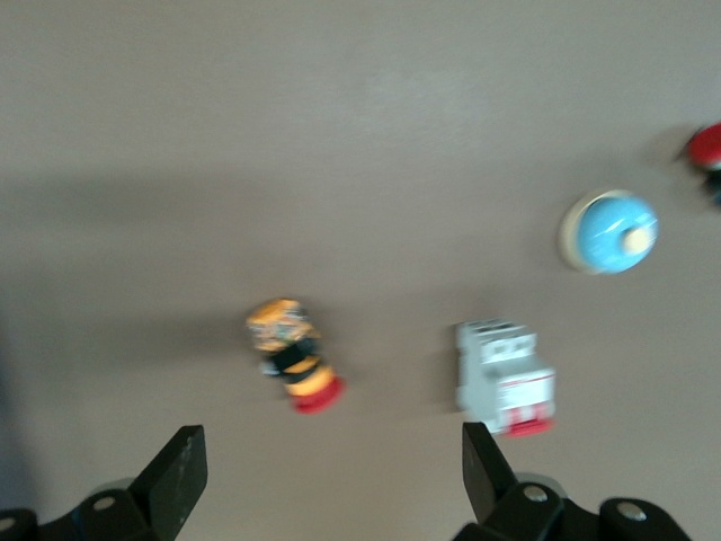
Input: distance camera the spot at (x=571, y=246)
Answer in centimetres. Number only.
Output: 33.7
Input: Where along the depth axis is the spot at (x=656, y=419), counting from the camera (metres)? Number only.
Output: 0.418
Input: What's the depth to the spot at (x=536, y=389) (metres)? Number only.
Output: 0.295
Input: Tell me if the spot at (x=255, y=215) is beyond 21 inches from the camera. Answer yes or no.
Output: No.
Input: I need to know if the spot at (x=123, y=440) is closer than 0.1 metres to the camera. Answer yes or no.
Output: No.
